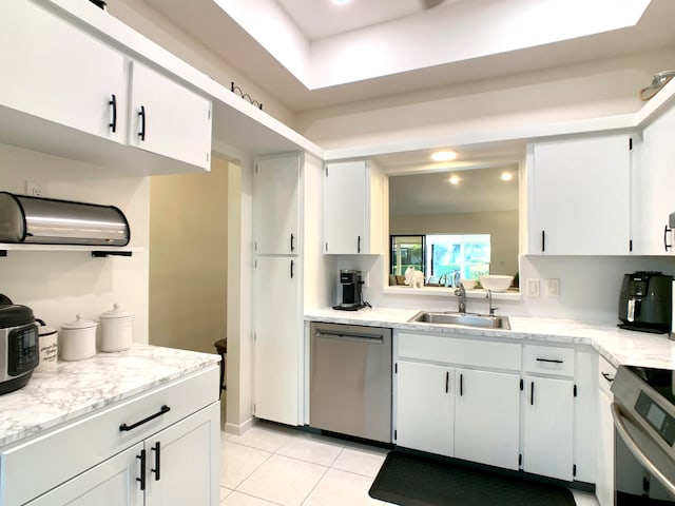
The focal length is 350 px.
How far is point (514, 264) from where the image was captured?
2775 mm

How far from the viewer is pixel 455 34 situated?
2479 mm

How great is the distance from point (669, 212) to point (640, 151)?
1.71ft

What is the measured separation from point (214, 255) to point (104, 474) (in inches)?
109

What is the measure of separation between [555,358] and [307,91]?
8.77 ft

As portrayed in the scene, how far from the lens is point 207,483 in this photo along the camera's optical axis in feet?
4.90

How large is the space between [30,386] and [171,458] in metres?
0.54

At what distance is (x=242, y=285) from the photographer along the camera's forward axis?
268 cm

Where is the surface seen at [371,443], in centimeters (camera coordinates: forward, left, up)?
(249, -25, -136)

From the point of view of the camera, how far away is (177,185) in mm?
3523

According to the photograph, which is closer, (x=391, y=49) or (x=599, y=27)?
(x=599, y=27)

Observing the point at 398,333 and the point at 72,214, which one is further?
the point at 398,333

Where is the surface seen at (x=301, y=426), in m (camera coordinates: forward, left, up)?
(2.67, 0.28, -1.33)

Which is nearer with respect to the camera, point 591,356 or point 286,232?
point 591,356

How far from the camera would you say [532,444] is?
2049 millimetres

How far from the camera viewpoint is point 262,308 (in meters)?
2.74

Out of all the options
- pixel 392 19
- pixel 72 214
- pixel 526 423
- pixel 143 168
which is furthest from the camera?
pixel 392 19

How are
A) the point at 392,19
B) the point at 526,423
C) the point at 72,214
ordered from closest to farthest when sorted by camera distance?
1. the point at 72,214
2. the point at 526,423
3. the point at 392,19

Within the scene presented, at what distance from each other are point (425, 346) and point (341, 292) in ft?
3.55

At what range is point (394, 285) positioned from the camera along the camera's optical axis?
3.14 metres

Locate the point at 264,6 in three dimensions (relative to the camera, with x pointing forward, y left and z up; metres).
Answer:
(2.30, 0.49, 1.63)

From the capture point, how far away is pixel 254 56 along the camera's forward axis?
2447 mm

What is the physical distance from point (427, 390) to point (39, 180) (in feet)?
7.69
